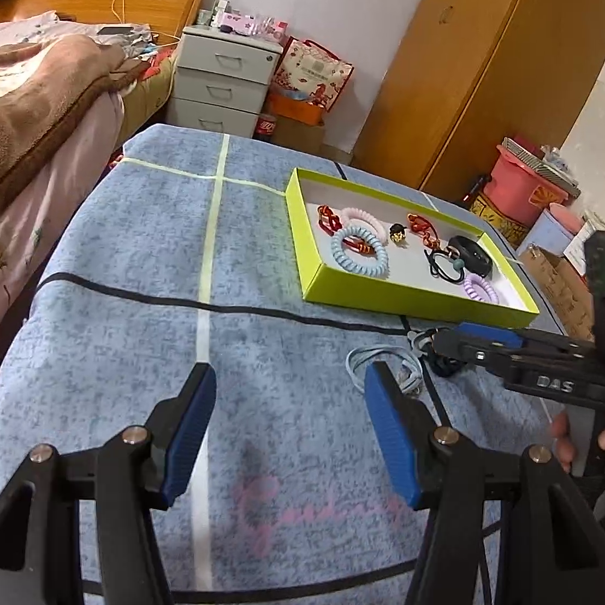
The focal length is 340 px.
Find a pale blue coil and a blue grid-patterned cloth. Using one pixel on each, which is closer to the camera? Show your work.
Pale blue coil: at (379, 268), depth: about 28.1 cm
Blue grid-patterned cloth: at (294, 499), depth: about 13.7 cm
Depths: 13.7 < 28.1
Closer: blue grid-patterned cloth
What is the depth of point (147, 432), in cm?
7.5
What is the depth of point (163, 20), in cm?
116.2
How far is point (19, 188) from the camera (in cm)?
36.2
